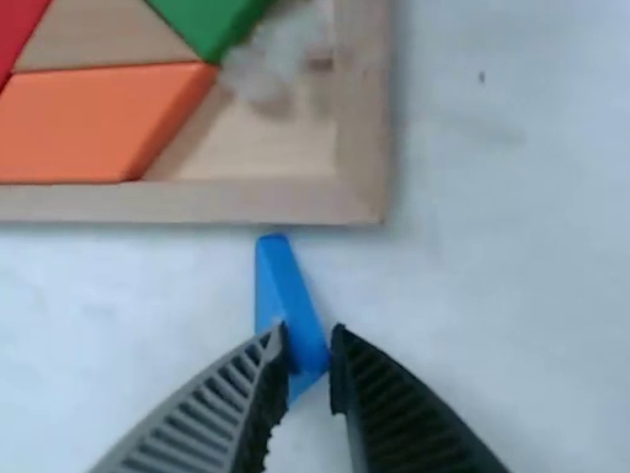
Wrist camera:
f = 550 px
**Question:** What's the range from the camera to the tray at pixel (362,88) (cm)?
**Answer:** 11.1

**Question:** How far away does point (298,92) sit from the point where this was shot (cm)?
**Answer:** 11.8

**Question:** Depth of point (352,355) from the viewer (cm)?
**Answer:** 11.4

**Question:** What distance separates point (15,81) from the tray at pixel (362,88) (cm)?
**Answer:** 7.9

